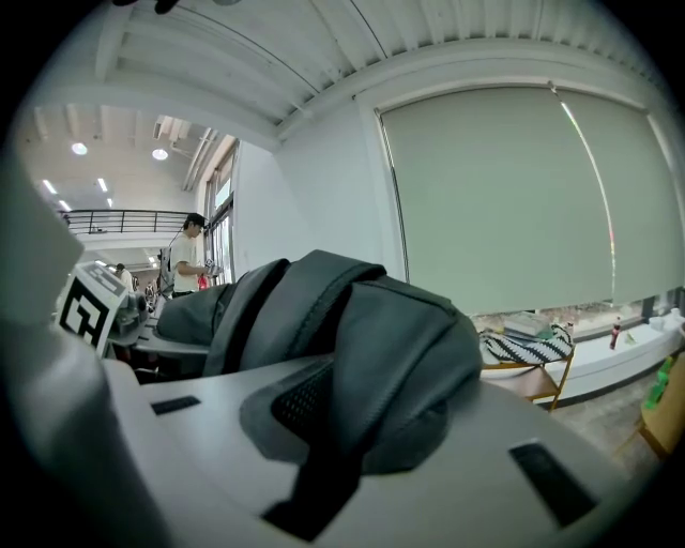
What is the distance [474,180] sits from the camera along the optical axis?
837 mm

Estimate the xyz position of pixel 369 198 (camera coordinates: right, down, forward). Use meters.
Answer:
(0.180, -0.522, 1.081)

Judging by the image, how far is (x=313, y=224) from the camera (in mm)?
1369

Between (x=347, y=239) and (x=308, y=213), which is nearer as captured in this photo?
(x=347, y=239)

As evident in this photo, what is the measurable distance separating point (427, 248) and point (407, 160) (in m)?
0.721

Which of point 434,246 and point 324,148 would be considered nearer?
point 434,246

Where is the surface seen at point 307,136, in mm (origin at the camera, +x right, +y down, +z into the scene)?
(-377, -1392, 1349)

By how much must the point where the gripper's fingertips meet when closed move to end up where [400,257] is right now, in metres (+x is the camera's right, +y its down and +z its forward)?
(0.400, -0.155, 0.982)

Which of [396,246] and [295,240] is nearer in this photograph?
[396,246]

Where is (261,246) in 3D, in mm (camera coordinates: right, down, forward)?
(-1009, -309, 1831)

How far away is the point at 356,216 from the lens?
1145 millimetres

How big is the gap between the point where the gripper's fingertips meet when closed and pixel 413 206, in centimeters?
123.6

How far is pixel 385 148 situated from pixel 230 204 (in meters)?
3.475

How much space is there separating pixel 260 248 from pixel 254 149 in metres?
1.640

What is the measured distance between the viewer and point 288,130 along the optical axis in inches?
53.39

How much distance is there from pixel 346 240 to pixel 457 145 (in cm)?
112.0

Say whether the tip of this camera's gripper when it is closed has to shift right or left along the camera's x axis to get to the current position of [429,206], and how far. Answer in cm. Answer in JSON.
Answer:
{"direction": "right", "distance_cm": 61.7}

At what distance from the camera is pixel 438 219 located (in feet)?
3.318

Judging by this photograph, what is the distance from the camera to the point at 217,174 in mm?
3942

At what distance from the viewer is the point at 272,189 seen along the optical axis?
1673 millimetres

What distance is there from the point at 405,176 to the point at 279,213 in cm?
127.7

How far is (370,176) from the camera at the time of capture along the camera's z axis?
3.480 ft

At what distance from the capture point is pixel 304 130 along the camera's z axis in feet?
4.488

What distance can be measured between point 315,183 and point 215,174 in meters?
5.463
